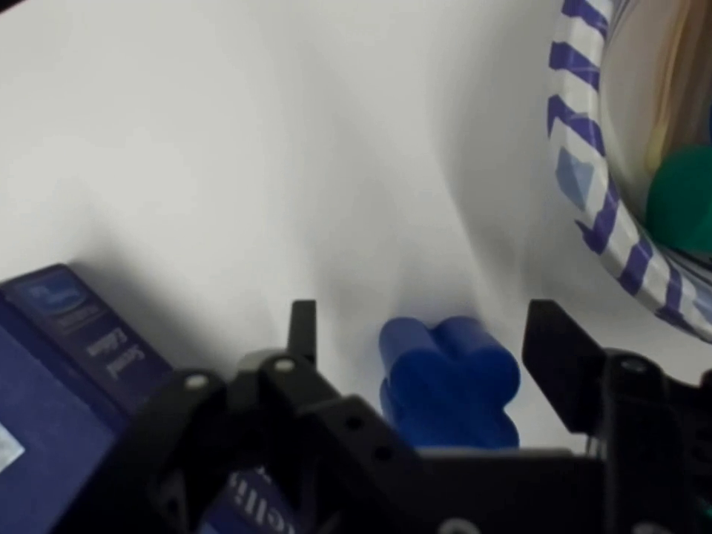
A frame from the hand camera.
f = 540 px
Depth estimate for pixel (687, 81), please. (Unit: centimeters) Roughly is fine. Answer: about 18 cm
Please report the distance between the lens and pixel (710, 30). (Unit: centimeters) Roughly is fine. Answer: about 18 cm
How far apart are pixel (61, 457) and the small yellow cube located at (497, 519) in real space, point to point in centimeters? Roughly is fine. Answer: I don't see any small yellow cube in this image.
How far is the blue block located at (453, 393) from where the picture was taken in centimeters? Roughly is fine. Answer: about 16 cm
